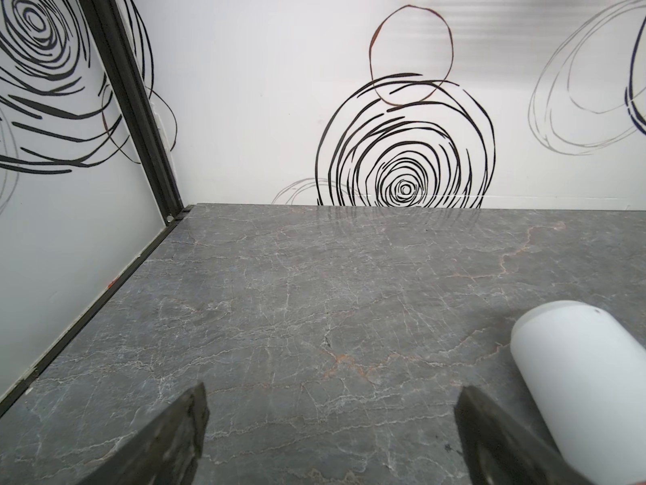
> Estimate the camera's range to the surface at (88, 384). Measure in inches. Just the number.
9.1
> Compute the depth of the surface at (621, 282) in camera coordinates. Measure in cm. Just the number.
31.6
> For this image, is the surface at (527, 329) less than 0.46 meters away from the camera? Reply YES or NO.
YES.
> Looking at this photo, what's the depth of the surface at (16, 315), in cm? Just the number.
28.6
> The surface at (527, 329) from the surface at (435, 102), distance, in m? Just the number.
0.346
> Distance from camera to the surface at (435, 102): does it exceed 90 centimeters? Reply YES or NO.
NO.
